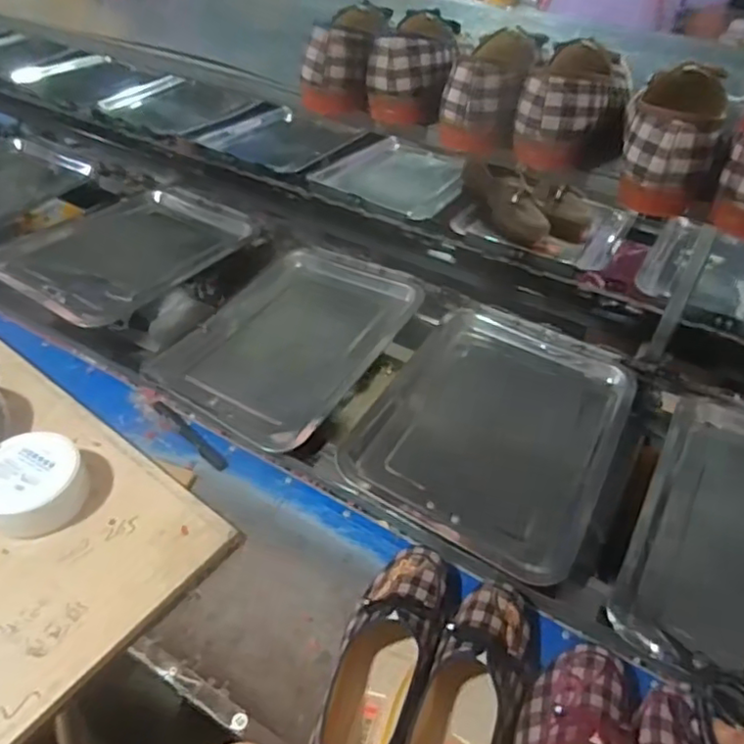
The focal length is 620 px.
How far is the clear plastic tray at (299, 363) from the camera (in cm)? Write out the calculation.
Edge pixels: (363, 262), (222, 427)
Actual span: about 30.6 cm
Apparent span = sqrt((363 - 222)^2 + (427 - 262)^2) = 217 px
Distance from the camera = focal length * actual span / apparent span = 620 * 30.6 / 217 = 87.4 cm
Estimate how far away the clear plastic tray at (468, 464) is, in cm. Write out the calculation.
Edge pixels: (338, 447), (569, 575)
Actual span: about 32.3 cm
Apparent span = sqrt((569 - 338)^2 + (575 - 447)^2) = 264 px
Distance from the camera = focal length * actual span / apparent span = 620 * 32.3 / 264 = 75.9 cm
